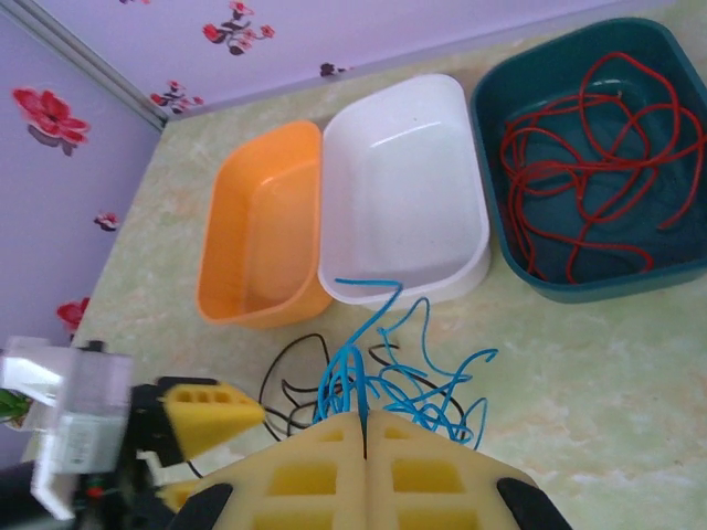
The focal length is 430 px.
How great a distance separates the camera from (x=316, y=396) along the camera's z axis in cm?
43.3

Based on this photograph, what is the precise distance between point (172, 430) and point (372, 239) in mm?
280

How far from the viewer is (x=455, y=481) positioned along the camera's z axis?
0.223 ft

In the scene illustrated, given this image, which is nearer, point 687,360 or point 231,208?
point 687,360

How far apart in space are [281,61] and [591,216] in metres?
0.516

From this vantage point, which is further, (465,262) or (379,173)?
(379,173)

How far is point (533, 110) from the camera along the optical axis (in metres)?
0.442

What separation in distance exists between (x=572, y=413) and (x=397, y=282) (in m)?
0.191

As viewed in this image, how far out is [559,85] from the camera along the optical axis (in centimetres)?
42.3

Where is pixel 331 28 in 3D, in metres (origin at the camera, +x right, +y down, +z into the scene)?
(-0.034, -0.328, 0.589)

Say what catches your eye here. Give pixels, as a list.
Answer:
- blue cable (377, 379)
- red cable (586, 165)

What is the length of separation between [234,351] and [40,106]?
0.549m

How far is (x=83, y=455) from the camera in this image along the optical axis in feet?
0.634

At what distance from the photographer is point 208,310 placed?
0.465 metres

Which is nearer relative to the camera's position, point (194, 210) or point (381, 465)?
point (381, 465)

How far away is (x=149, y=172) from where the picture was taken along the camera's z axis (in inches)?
30.12

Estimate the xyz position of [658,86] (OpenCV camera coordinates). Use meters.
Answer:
(0.259, -0.153, 0.364)

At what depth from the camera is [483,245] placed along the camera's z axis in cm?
34.4
